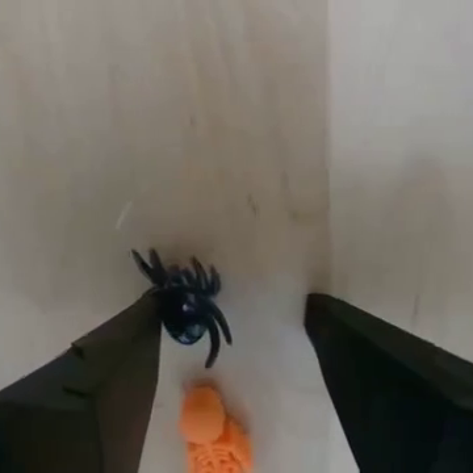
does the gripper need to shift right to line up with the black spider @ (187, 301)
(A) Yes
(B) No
B
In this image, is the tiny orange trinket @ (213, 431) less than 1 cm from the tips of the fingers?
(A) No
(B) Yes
A
